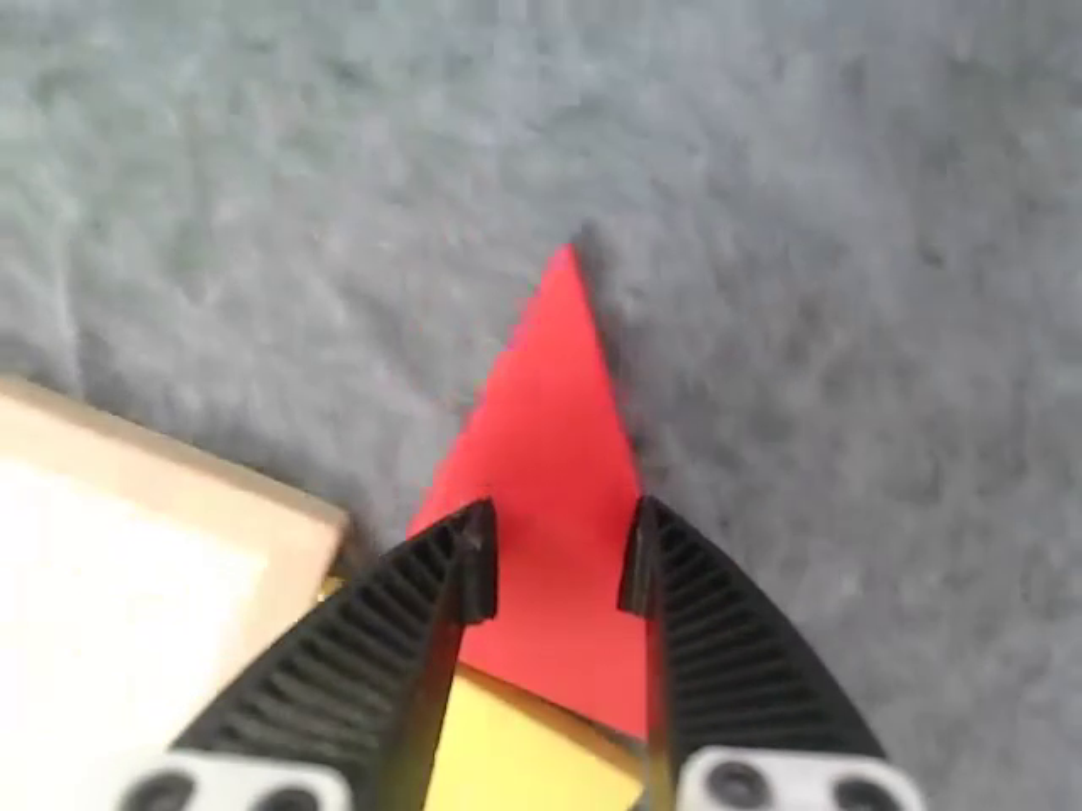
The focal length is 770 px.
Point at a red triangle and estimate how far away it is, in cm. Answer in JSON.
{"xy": [543, 448], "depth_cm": 12.5}
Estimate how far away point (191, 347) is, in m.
0.118
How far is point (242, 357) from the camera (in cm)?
11.9
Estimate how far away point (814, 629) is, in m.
0.130
